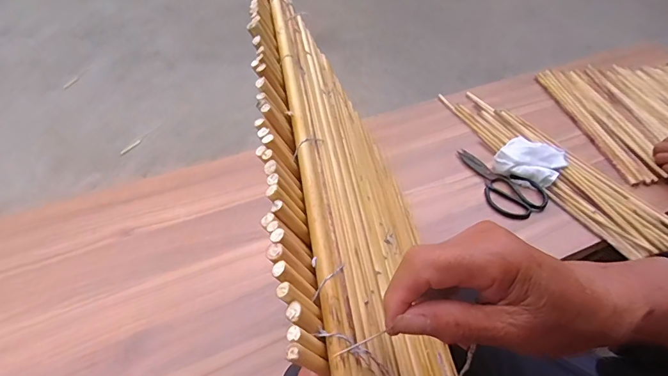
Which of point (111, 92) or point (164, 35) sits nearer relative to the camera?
point (111, 92)

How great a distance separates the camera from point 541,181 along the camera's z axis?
0.747 m

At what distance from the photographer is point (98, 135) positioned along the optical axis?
135.0cm

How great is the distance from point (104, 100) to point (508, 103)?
1369mm

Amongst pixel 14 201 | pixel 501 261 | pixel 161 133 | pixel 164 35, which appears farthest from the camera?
pixel 164 35

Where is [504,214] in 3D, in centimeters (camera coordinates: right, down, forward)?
(29.6, 4.6, 72.3)

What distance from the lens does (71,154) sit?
127.4cm

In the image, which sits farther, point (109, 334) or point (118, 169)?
point (118, 169)

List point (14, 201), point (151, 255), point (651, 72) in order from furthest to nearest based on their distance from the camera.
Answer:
point (14, 201)
point (651, 72)
point (151, 255)

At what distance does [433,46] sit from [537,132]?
0.921 m

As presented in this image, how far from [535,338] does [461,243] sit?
0.181ft

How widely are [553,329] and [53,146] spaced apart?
60.36 inches

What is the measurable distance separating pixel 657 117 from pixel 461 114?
0.383 metres

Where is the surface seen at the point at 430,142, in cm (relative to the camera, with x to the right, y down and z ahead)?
(20.5, -9.7, 87.9)

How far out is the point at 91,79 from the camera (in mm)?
1596

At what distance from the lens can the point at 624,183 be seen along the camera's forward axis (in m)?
0.740

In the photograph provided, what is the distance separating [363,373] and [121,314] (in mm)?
537

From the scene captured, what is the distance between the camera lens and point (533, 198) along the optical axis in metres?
0.734

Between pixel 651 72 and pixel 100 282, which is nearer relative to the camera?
pixel 100 282

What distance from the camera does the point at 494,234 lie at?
0.209 metres

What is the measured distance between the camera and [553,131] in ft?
2.804

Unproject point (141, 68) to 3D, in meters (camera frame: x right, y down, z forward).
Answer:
(-0.736, -0.459, 1.592)

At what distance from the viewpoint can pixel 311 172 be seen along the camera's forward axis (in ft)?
0.850
